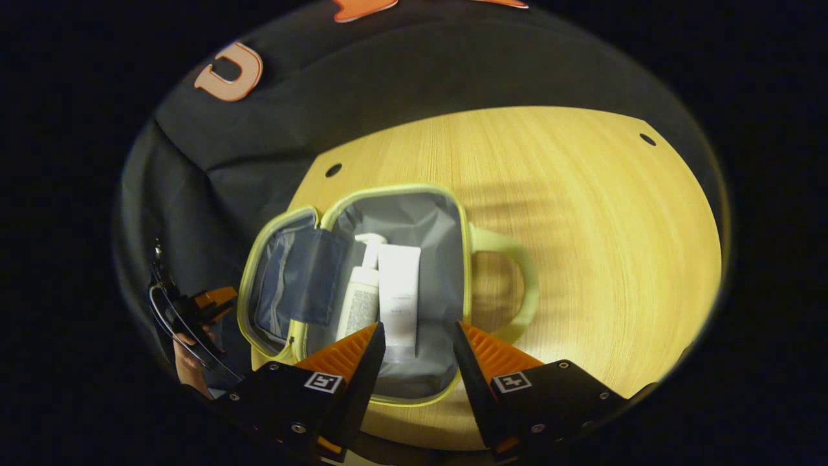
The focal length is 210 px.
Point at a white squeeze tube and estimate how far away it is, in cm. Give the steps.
Pixel: (398, 256)
Edge pixels: (379, 303), (416, 304)
Size in pixels = sqrt((416 - 379)**2 + (304 - 303)**2) = 37 px
Real size ~ 4.4 cm
Distance = focal length * real size / size in pixels = 210 * 4.4 / 37 = 25.0 cm
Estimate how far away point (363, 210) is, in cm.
32.7
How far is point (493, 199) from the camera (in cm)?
30.0
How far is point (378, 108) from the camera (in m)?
0.40
